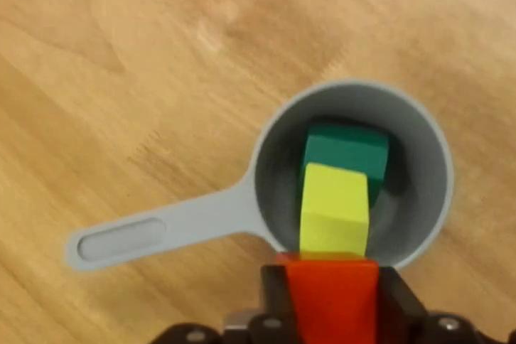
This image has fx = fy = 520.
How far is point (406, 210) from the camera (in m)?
0.257
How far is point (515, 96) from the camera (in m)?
0.276
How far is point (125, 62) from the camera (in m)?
0.284
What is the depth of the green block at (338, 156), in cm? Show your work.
Real size ≈ 3.8 cm
Edges: (304, 149), (387, 168)
Size in the image = √((387 − 304)² + (168 − 149)²) = 85 px
Depth = focal length × real size ÷ size in the image = 520 × 3.8 ÷ 85 = 23.2 cm
